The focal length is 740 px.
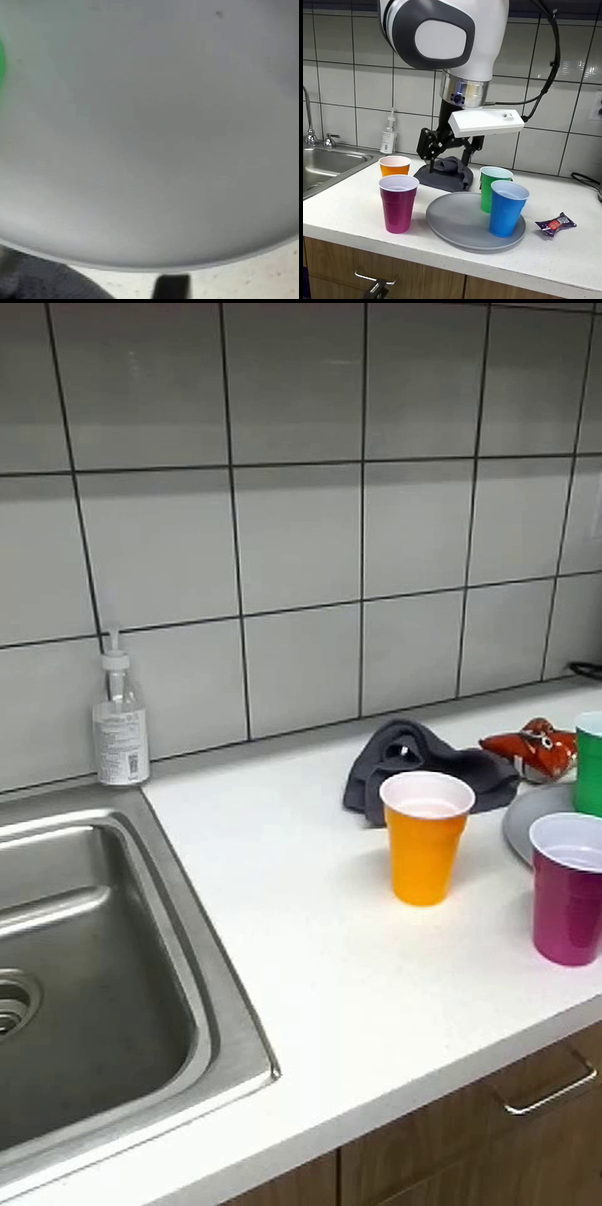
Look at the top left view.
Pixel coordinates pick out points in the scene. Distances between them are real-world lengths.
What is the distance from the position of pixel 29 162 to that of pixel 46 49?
0.057 m

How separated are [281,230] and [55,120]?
0.362 feet

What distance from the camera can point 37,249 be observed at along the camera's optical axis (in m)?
0.358

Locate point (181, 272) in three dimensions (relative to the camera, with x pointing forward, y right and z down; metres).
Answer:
(0.349, 0.015, 0.058)

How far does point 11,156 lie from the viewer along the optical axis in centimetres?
34.3

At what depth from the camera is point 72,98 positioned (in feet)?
1.052

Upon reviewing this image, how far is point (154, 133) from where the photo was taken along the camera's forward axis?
0.322 meters

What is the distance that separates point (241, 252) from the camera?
33.6 centimetres

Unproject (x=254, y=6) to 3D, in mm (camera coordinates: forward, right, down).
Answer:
(282, 40, -54)

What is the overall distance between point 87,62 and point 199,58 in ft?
0.151

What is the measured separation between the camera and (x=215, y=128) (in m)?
0.315

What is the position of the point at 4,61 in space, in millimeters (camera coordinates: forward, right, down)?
(314, -57, -35)

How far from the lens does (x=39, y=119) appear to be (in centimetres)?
32.9

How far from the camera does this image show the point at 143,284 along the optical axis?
37.9 centimetres

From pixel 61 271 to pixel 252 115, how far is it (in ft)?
0.444

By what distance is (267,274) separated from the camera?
0.362 meters
